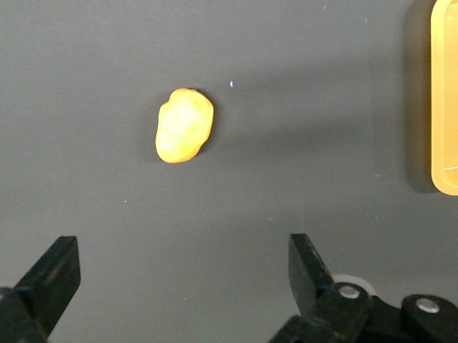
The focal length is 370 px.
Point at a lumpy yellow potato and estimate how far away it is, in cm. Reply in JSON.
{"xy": [187, 115], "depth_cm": 42.5}
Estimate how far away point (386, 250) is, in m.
0.529
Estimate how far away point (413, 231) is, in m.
0.519
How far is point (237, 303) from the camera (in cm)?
56.0
